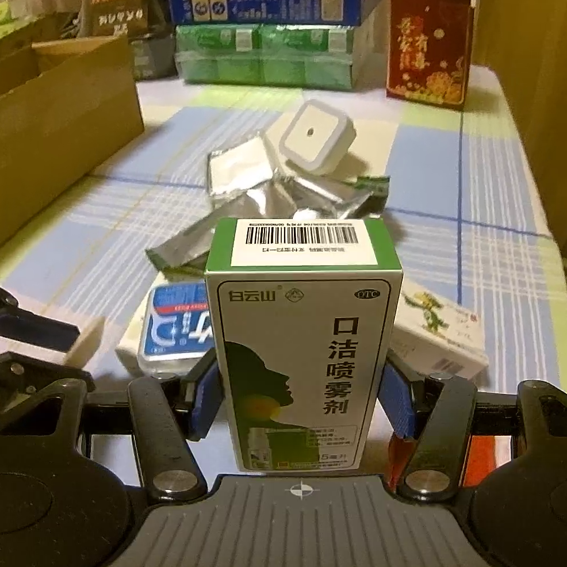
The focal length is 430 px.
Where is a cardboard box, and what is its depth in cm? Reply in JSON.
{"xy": [303, 298], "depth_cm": 10.0}
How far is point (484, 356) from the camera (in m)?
0.23
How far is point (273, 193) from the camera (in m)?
0.32
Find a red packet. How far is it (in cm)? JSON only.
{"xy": [431, 15], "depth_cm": 43.8}
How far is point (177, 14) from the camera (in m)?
0.55
